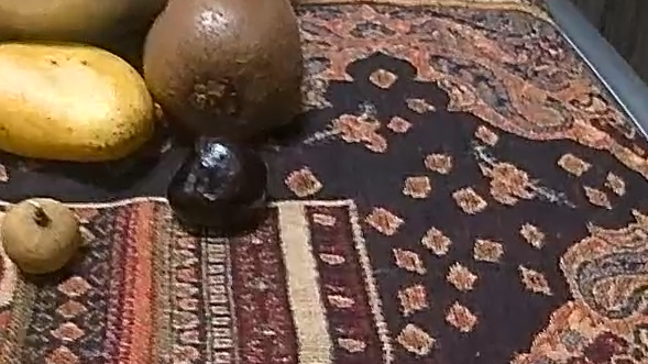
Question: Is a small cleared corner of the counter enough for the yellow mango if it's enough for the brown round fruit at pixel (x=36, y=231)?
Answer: no

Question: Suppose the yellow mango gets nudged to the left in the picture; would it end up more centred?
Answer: no

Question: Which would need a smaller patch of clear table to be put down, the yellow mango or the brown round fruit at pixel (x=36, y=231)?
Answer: the brown round fruit

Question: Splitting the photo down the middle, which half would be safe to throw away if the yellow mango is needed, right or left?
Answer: right

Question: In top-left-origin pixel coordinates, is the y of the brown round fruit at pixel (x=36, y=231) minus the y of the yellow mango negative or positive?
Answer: positive

